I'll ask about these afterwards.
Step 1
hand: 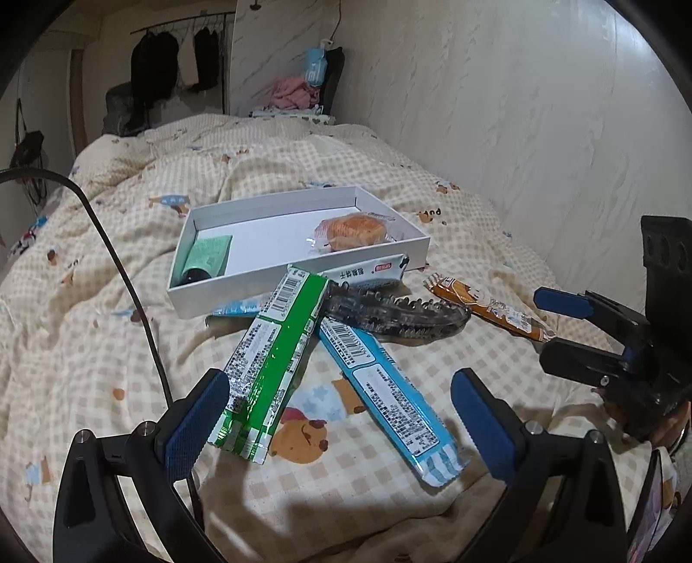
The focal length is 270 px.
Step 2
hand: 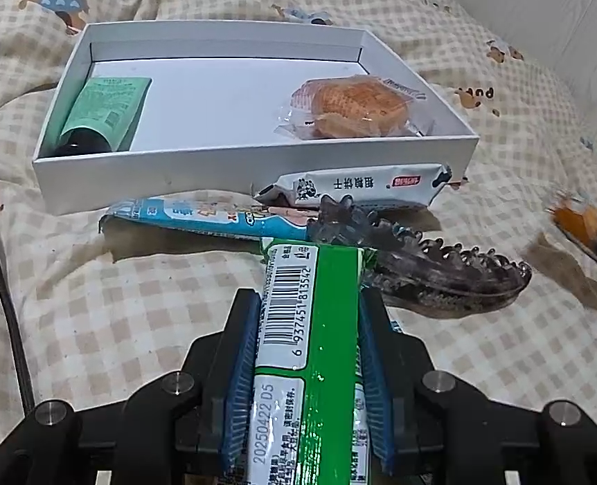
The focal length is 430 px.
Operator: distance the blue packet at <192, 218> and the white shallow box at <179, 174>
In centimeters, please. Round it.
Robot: 6 cm
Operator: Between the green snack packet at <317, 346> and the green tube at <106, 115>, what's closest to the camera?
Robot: the green snack packet
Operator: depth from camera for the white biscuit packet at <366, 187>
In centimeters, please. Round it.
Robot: 20 cm
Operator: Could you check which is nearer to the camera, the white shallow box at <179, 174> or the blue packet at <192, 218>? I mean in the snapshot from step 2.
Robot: the blue packet
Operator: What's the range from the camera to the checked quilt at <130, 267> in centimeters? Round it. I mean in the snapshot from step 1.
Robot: 24 cm
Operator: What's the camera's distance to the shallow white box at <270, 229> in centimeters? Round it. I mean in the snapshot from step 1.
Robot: 36 cm
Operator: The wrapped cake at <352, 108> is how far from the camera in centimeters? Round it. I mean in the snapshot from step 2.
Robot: 25 cm
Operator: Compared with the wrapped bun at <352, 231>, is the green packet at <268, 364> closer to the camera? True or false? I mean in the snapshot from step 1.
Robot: true
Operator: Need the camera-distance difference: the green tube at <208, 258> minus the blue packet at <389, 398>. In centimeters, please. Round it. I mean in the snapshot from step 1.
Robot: 12 cm
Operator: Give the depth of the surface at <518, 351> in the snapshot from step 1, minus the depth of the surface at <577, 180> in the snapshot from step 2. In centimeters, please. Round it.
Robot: -29 cm
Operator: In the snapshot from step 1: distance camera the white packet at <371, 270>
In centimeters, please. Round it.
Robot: 21 cm
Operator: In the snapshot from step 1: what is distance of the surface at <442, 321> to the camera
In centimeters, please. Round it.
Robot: 18 cm
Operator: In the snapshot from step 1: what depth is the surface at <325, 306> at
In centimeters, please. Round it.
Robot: 17 cm
